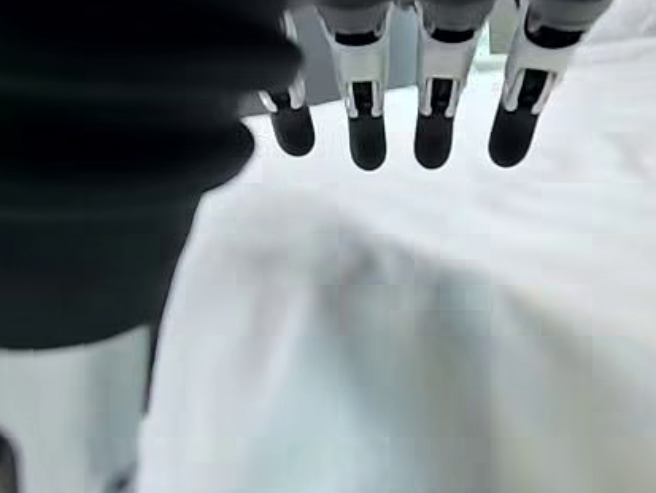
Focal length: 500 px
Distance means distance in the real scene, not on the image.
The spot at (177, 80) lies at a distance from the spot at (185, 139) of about 0.009 metres.
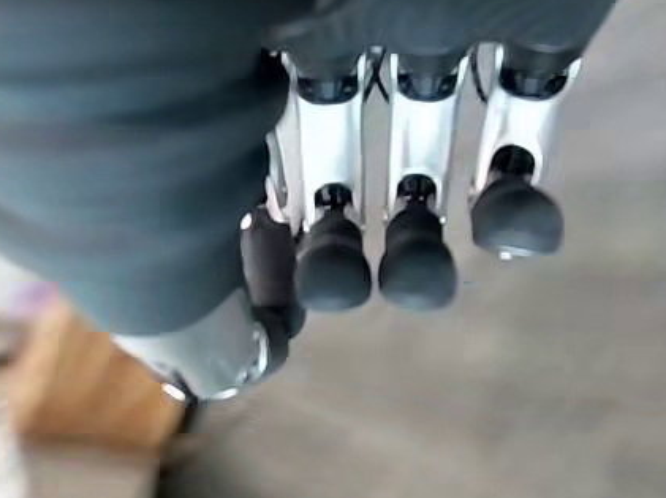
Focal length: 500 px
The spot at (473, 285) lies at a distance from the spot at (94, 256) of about 0.670 metres.
